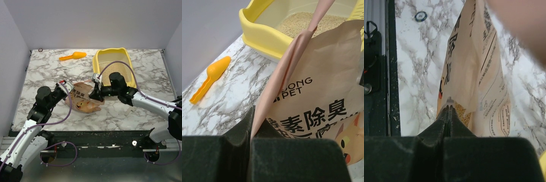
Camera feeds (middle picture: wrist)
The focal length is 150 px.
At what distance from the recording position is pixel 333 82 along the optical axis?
151 mm

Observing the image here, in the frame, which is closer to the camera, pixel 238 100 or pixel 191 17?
pixel 238 100

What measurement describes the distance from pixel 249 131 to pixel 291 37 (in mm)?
468

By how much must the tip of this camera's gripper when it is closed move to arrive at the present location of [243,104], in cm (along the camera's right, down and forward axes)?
(-7.3, 2.2, 30.6)

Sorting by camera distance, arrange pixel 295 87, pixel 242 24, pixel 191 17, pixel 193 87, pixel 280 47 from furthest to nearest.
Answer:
pixel 193 87, pixel 191 17, pixel 242 24, pixel 280 47, pixel 295 87

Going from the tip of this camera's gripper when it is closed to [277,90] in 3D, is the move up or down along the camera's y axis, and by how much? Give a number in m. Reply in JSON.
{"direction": "up", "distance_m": 0.021}

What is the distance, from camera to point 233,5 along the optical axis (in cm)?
57.9

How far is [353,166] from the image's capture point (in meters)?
0.292

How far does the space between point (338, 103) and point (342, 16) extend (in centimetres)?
43.6

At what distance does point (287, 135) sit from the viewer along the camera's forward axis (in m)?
0.158

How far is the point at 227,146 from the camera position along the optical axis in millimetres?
40

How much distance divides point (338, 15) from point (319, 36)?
453 millimetres

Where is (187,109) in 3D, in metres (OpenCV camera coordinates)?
(-0.321, 0.070, 0.533)

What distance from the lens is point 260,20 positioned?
52.7 centimetres

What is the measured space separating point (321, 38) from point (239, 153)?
114 mm

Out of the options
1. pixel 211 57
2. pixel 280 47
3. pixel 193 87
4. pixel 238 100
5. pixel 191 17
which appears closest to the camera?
pixel 280 47

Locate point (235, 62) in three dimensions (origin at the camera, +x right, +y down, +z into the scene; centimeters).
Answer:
(-14.7, -11.0, 57.1)

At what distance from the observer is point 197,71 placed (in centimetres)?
61.6

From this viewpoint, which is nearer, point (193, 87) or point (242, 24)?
point (242, 24)

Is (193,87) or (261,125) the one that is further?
(193,87)

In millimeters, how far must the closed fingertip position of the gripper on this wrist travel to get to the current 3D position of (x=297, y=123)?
44

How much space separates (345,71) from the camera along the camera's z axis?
14.9 centimetres

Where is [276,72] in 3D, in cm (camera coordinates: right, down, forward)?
(0.2, -1.3, 10.1)

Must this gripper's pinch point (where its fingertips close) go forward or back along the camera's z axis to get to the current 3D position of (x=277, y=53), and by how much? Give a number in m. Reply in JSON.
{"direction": "forward", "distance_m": 0.244}

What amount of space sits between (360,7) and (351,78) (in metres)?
0.315

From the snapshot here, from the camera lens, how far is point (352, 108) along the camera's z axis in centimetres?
17.3

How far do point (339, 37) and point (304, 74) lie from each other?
4.2cm
